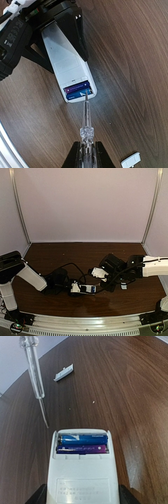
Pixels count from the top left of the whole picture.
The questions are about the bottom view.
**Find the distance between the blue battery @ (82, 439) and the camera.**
Approximately 11.2 centimeters

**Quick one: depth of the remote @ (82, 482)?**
Approximately 8.4 centimeters

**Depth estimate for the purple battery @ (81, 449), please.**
Approximately 10.6 centimeters

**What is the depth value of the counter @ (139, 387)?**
Approximately 14.7 centimeters

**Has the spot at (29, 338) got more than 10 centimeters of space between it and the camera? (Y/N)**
N

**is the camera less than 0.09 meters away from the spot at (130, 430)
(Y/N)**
N

